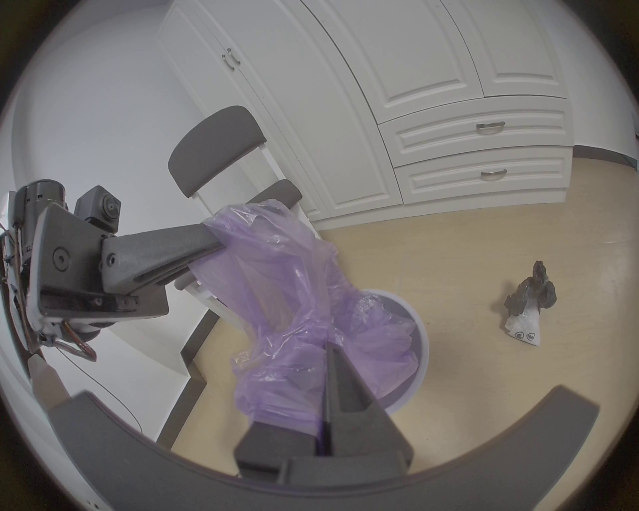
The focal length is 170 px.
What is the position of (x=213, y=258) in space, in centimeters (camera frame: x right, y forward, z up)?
(-5.4, 7.9, -0.2)

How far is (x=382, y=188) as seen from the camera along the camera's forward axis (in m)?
0.717

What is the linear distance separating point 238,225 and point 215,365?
953mm

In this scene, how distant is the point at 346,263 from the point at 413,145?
1.816 ft

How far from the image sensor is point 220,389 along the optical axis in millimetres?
567

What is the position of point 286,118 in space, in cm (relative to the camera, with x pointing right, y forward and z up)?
(-14.7, 62.5, 59.9)

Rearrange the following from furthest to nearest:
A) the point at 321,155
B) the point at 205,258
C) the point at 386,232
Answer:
the point at 386,232
the point at 321,155
the point at 205,258

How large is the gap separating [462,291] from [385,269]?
28.3cm

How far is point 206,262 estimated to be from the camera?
0.255 feet

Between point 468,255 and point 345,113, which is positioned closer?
point 468,255

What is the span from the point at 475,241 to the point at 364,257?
450mm

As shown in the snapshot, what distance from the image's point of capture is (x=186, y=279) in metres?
0.337

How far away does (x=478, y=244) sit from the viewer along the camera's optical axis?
478mm

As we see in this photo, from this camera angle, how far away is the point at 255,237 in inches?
3.18

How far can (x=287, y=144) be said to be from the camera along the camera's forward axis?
0.723 meters

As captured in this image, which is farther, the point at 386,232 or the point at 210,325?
the point at 210,325

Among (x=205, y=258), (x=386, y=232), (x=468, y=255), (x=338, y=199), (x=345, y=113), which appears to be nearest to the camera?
(x=205, y=258)

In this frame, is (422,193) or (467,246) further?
(422,193)

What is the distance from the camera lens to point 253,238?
3.16 inches

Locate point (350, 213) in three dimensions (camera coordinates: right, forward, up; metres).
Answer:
(0.165, 0.903, 0.230)

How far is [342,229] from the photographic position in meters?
1.003

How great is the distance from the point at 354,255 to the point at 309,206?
0.410 m

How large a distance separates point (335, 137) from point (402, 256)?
21.72 inches
